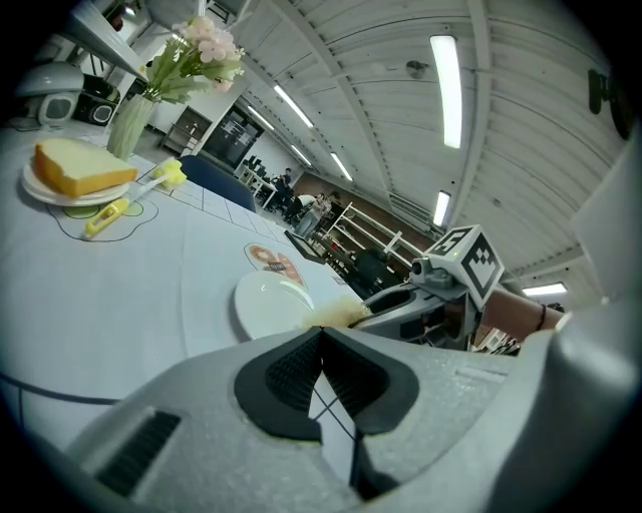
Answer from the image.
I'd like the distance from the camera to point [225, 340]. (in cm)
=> Maybe 10 cm.
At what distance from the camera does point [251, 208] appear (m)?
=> I'd estimate 0.49 m.
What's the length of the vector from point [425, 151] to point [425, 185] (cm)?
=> 92 cm
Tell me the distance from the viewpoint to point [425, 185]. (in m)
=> About 2.72 m.
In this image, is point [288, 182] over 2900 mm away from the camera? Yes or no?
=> Yes.
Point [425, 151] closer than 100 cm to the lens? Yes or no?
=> No.
